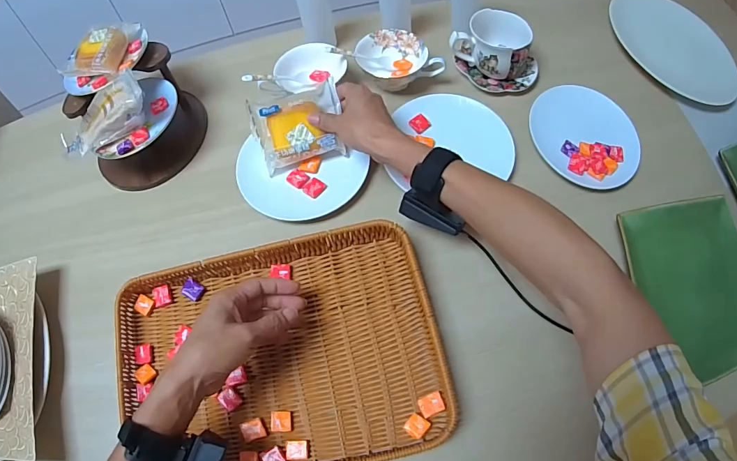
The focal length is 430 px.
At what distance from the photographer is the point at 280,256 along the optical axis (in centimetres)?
48.5

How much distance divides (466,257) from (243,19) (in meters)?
1.681

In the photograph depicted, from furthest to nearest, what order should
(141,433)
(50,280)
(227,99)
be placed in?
(227,99) > (50,280) > (141,433)

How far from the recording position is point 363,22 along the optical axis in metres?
0.681

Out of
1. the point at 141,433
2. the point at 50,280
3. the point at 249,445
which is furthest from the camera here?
the point at 50,280

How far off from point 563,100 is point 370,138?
1.018 ft

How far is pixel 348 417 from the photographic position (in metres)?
0.417

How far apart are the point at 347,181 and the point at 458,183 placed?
175 mm

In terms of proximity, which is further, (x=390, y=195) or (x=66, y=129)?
(x=66, y=129)

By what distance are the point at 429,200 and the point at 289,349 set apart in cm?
21.6

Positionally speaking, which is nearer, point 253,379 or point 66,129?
point 253,379

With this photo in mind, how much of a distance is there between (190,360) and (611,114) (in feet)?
1.991

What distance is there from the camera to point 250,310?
402mm

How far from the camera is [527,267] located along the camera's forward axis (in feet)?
1.090

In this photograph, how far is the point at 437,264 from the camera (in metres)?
0.472

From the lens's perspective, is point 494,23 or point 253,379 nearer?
point 253,379

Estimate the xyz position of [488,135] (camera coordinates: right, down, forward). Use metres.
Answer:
(0.157, -0.117, 0.532)

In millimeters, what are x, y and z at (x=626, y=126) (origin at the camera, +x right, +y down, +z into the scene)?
(380, -134, 527)

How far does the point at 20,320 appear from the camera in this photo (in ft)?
1.438

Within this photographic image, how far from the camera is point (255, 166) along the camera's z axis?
54.2 cm

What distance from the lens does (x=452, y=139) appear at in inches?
21.10

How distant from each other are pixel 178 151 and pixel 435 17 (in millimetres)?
474

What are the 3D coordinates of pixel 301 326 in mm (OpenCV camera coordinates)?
(-71, 106, 461)
